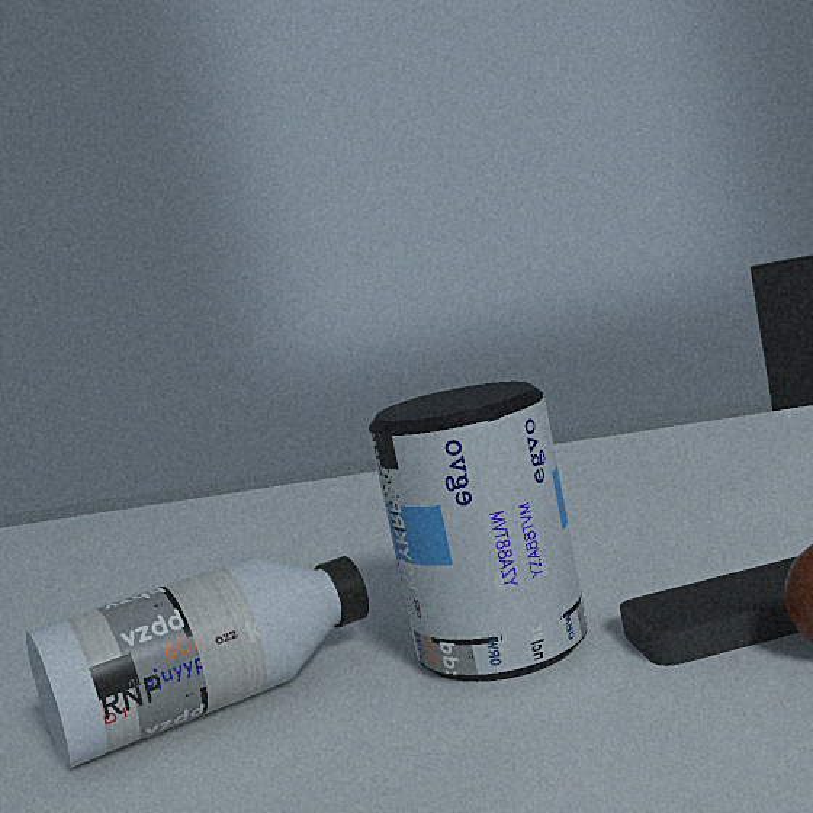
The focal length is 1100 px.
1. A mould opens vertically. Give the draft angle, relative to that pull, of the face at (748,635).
about 0 deg
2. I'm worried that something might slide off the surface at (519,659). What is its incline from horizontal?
about 90 deg
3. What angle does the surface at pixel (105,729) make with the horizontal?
about 67 deg
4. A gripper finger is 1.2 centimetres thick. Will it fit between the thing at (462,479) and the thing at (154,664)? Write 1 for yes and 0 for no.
1
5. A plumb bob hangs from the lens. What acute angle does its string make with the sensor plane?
about 9 deg
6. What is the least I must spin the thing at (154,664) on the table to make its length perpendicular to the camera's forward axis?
about 29 deg
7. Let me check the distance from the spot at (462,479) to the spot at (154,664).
about 14.2 centimetres
